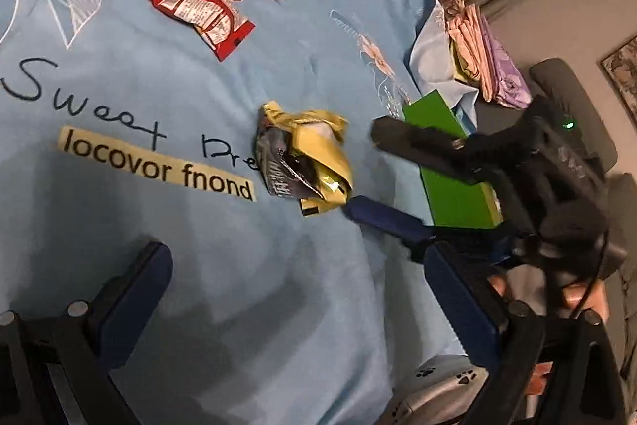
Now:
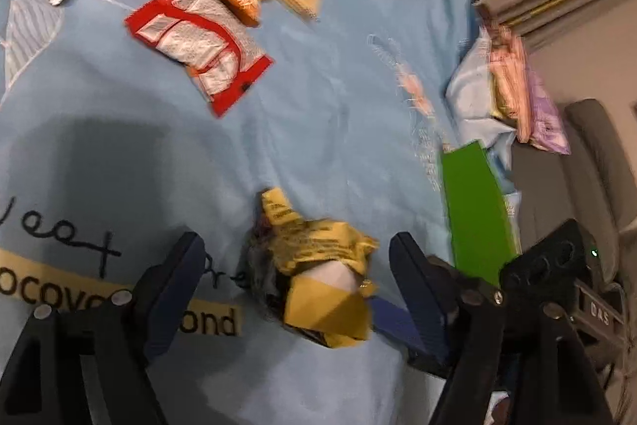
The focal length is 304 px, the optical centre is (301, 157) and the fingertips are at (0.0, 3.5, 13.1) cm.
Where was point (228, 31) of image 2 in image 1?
[222, 2]
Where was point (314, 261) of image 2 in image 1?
[309, 122]
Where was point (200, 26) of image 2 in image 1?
out of view
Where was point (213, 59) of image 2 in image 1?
[214, 20]
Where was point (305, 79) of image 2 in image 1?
[280, 39]
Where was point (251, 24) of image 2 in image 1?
out of view
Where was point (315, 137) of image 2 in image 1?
[294, 78]
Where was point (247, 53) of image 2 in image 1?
[237, 17]
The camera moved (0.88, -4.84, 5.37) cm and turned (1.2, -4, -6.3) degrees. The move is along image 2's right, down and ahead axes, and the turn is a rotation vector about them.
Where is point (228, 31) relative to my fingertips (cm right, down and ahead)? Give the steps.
Match in image 1: (222, 2)
Lens distortion: too large to triangulate
Depth: about 15.6 cm
Right of the camera: about -4.1 cm
Down from the camera: about -7.0 cm
From the fingertips = (right, down, depth) - fingertips = (-4.1, -7.0, 15.6) - (0.0, 3.5, 13.1) = (-4.1, -10.5, 2.5) cm
Would the fingertips close on that exact spot? no
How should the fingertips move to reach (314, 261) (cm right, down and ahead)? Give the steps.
Match in image 1: (309, 122)
Lens distortion: small
With the camera's turn undone = (309, 122) rotated by (-1.2, 4, 6.3) degrees = (334, 131)
Disparity in y = 131 - 261 = -130 px
Pixels from centre = 131 - 157 = -26 px
Depth = (focal length * move down - pixels from centre * move ahead) / disparity = (304 * (-4.84) - (-26) * 5.37) / (-130) = (-1471.36 - (-139.62)) / (-130) = -1331.74 / (-130) = 10.2 cm
Right of the camera = (x - centre x) * depth / focal length = (314 - 301) * 10.2 / 304 = 0.4 cm
Down from the camera = (y - centre y) * depth / focal length = (261 - 157) * 10.2 / 304 = 3.5 cm
From the fingertips = (right, down, depth) - fingertips = (0.4, 3.5, 10.2) - (0.0, 3.5, 13.1) = (0.4, 0.0, -2.9) cm
Would the fingertips close on that exact spot? maybe
